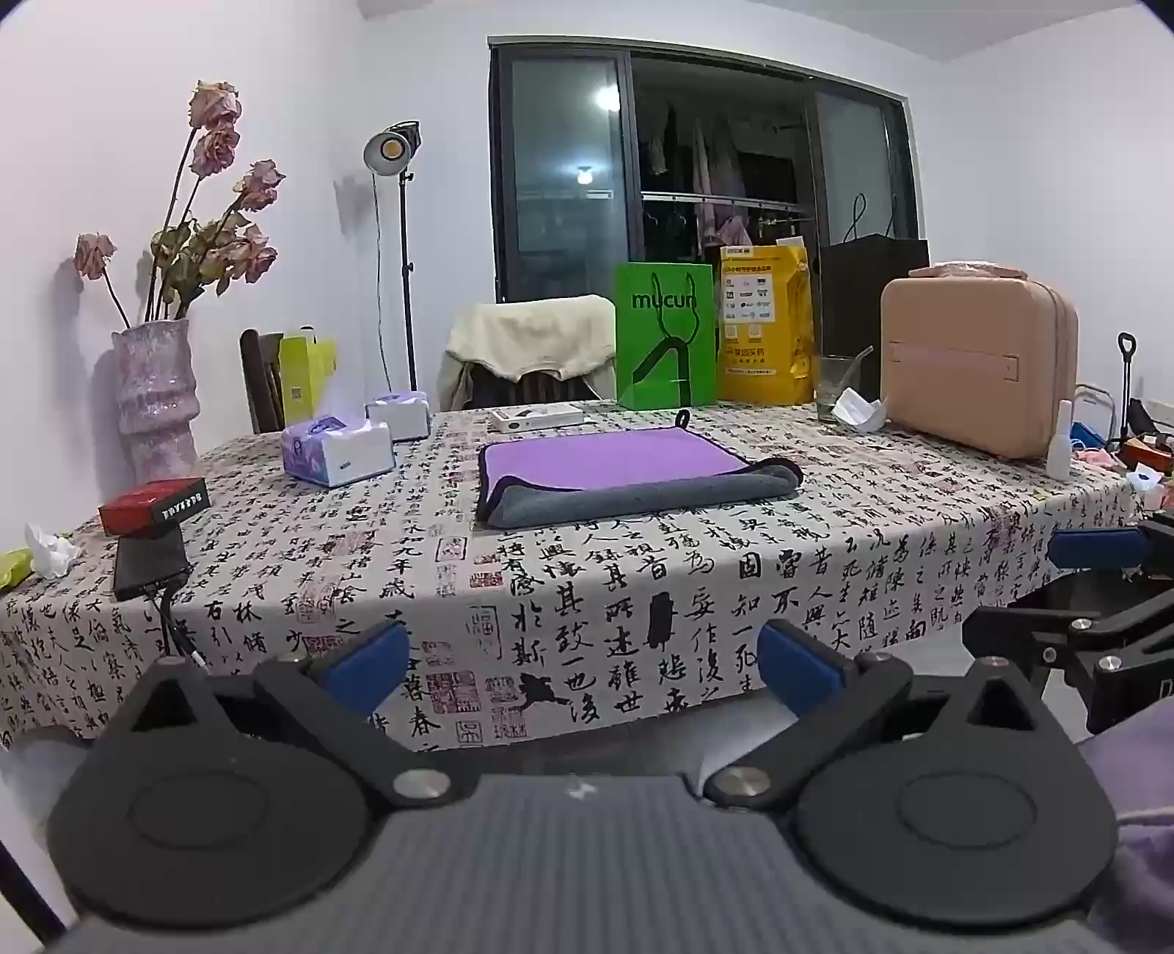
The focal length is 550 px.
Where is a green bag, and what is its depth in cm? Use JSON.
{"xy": [666, 346], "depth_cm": 96.2}
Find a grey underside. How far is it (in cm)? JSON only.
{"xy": [523, 505], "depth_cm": 44.9}
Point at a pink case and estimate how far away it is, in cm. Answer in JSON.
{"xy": [976, 356], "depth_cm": 56.2}
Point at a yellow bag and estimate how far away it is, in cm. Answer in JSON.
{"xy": [768, 336], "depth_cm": 95.8}
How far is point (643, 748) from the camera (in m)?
0.373
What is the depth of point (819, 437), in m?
0.713
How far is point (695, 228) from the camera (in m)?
3.239
